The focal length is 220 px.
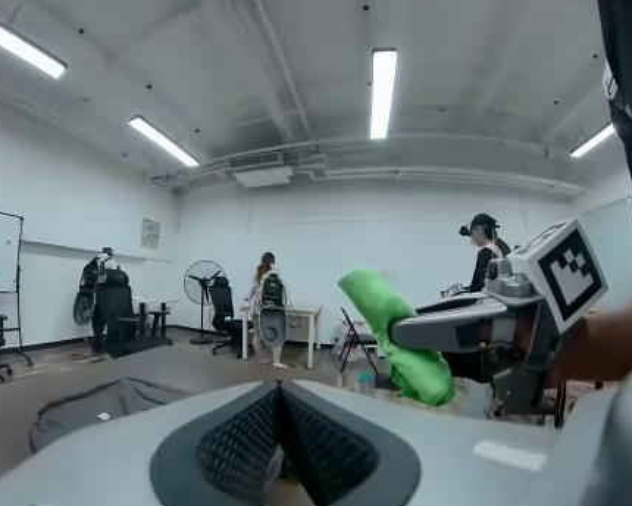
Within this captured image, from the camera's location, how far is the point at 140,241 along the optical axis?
317.5cm

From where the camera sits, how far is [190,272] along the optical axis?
10.425 ft

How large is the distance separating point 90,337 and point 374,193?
5.069 m

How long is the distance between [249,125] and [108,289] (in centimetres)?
285.7

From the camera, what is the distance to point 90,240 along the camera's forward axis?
7.283 feet

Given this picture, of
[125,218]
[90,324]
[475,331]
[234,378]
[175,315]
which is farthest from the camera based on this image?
[175,315]

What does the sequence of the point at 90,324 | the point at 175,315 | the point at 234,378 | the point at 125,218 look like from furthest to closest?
the point at 175,315 → the point at 125,218 → the point at 90,324 → the point at 234,378

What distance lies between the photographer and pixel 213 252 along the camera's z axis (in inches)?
154.51

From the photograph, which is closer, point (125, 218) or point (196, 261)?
point (125, 218)

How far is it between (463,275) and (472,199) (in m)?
1.315

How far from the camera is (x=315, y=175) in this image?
3544 mm

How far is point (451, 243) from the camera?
3477 millimetres

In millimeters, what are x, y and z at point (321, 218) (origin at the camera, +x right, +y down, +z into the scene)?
(93, -591, 3810)

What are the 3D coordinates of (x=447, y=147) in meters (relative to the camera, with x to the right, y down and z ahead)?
(2.287, -1.804, 3.510)

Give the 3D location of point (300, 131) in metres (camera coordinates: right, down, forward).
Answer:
(-0.189, -1.874, 3.244)

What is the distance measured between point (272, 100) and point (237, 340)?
3341mm

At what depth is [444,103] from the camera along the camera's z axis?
2.688m

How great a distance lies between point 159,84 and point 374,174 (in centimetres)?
310.2

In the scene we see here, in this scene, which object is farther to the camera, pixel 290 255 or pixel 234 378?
pixel 290 255

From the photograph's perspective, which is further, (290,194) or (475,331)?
(290,194)

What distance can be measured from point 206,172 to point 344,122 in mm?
2388

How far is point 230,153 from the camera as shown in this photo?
356.3 centimetres

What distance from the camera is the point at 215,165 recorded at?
135.16 inches
